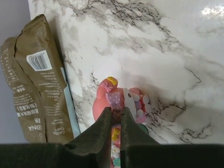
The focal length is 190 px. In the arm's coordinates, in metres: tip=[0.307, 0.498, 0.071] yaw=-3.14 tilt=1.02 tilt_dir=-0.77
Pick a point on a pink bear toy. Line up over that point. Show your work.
Pink bear toy: pixel (101, 102)
Where the gripper would land: (158, 99)
Error right in the image ~ -0.019 m
Error up in the image ~ 0.004 m
Image right, in the arm's axes = (cos(yaw), sin(yaw)) = (cos(-3.14), sin(-3.14)) = (-1.000, -0.002)
Image up, in the arm's axes = (-sin(yaw), cos(yaw)) = (0.002, -1.000)
Move = error right * image right + error up * image up = -0.019 * (-1.000, -0.002) + 0.004 * (0.002, -1.000) = (0.019, -0.004) m
New position = tip + move = (0.307, 0.498) + (0.019, -0.004) = (0.326, 0.494) m
Length of the move = sqrt(0.019**2 + (-0.004)**2) = 0.019 m
Lined up before the move (within 0.02 m)? 0.019 < 0.02, so yes
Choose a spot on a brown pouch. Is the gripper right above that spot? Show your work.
Brown pouch: pixel (30, 96)
Where the gripper would land: (158, 99)
Error right in the image ~ -0.293 m
Error up in the image ~ -0.051 m
Image right, in the arm's axes = (cos(yaw), sin(yaw)) = (cos(-3.14), sin(-3.14)) = (-1.000, -0.002)
Image up, in the arm's axes = (-sin(yaw), cos(yaw)) = (0.002, -1.000)
Move = error right * image right + error up * image up = -0.293 * (-1.000, -0.002) + (-0.051) * (0.002, -1.000) = (0.293, 0.052) m
New position = tip + move = (0.307, 0.498) + (0.293, 0.052) = (0.600, 0.550) m
Length of the move = sqrt(0.293**2 + 0.052**2) = 0.298 m
Lined up (within 0.02 m)? 0.298 >= 0.02, so no
